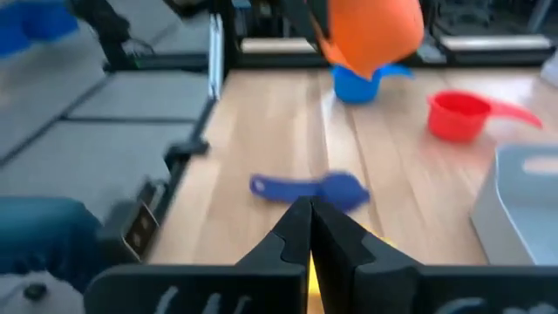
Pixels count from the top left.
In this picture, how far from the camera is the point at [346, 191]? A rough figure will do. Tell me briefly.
Depth: 302 millimetres.
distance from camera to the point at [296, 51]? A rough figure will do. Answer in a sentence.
The depth is 616 millimetres.
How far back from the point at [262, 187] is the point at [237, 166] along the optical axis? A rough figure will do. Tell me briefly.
49 millimetres farther.
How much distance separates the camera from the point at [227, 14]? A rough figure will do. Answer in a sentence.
The depth is 519 millimetres.
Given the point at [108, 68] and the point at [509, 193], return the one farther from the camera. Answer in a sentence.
I'd go with the point at [108, 68].
